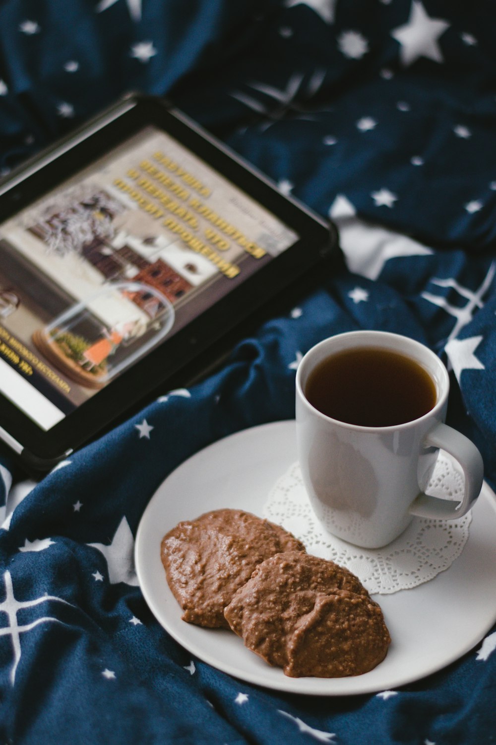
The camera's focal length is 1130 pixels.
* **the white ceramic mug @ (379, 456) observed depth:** 58 cm
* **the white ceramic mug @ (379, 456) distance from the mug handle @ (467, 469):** 5 cm
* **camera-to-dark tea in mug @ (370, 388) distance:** 62 cm
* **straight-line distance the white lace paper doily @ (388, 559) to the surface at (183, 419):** 15 cm
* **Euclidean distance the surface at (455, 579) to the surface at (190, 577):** 14 cm
